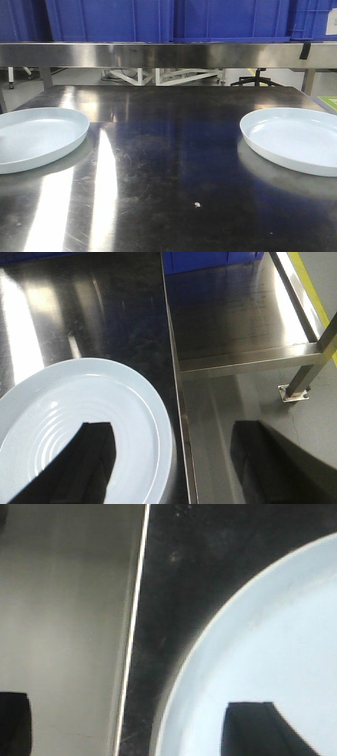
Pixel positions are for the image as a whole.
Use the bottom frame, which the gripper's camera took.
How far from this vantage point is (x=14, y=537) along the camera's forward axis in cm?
102.1

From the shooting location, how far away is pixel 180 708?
0.492 feet

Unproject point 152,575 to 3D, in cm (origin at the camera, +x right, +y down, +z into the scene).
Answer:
(-0.6, -2.2, 16.8)

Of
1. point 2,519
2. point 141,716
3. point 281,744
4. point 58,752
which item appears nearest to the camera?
point 281,744

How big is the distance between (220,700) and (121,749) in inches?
1.62

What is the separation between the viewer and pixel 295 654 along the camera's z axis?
0.545 ft

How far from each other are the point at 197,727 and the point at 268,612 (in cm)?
5.1

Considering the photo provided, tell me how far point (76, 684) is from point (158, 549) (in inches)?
32.69

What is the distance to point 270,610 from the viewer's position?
0.17 m

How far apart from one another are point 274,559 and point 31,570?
3.033ft

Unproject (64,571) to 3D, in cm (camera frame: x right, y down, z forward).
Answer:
(-25.3, -14.3, 101.1)

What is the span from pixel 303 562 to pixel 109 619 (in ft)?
2.81

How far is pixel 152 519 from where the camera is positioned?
0.17 metres

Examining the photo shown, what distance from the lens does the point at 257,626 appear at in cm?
16.6

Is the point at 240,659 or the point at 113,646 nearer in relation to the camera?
the point at 240,659

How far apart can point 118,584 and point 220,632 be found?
87.6 cm

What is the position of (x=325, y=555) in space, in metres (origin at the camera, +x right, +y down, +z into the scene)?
(0.056, -0.027, 0.161)

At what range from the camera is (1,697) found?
0.11 meters

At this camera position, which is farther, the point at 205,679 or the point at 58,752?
the point at 58,752

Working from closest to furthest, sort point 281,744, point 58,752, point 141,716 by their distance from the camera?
point 281,744 → point 141,716 → point 58,752

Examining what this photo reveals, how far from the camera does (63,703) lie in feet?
3.11

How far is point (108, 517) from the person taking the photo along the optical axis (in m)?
1.04
